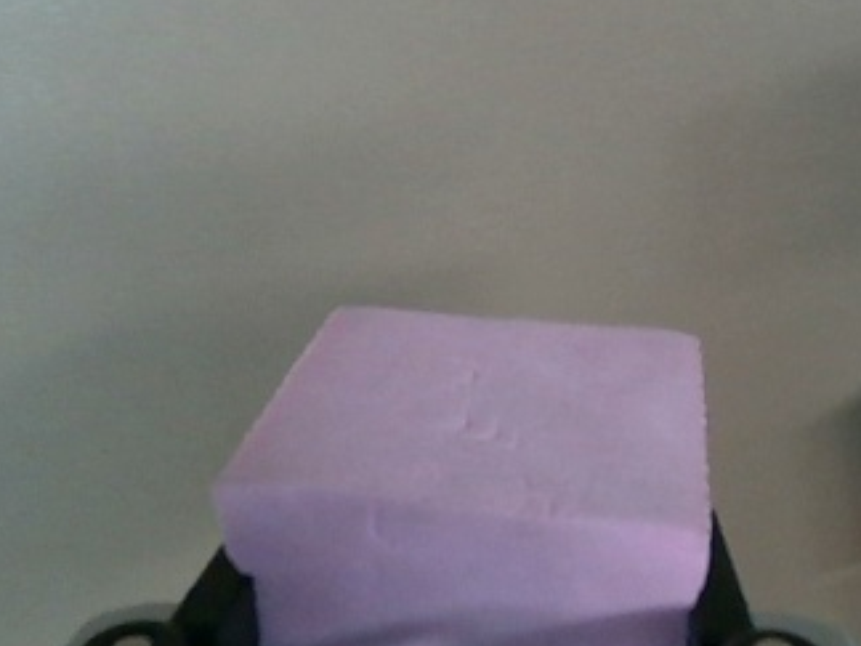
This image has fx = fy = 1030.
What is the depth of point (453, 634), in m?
0.13
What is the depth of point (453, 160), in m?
0.35
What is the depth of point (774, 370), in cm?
36.8
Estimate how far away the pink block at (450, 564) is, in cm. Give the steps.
Actual span ≈ 6.0 cm
Endpoints: (240, 564), (705, 564)
Span in pixels = 705 - 240 = 465 px
Distance from the camera = focal length × actual span / span in pixels = 1030 × 6.0 / 465 = 13.3 cm
